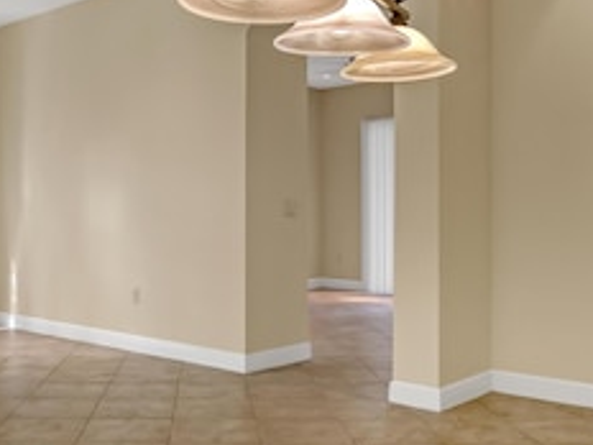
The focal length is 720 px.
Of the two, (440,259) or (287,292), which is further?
(287,292)

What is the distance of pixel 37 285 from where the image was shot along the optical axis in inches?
257

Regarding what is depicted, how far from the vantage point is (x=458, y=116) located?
4390 millimetres

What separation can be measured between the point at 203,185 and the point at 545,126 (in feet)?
7.59

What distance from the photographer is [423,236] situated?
427 cm

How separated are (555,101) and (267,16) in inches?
112

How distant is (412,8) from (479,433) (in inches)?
93.4

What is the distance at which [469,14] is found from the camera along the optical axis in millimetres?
4491

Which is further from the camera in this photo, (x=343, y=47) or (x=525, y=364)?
(x=525, y=364)

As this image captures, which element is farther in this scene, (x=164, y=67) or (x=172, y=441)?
(x=164, y=67)

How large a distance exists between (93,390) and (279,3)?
3211 mm

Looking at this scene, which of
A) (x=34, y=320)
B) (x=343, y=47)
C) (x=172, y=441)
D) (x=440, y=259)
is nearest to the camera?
(x=343, y=47)

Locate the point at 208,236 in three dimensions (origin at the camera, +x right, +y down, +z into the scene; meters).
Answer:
(-0.68, 0.10, 5.25)

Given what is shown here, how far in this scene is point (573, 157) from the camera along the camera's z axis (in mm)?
4469

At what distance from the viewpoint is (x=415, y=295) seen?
4.30 metres

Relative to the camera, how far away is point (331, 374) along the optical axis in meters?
5.12

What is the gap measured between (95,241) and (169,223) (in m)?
0.92

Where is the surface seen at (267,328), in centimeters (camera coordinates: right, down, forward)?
(-25, 77, 527)

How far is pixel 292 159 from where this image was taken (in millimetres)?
5493

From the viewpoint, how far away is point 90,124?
6.02 m

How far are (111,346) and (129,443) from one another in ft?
8.08

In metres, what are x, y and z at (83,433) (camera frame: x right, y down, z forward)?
(-1.12, 1.10, 3.63)

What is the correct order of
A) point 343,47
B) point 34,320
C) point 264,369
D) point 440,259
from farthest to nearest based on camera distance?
point 34,320, point 264,369, point 440,259, point 343,47
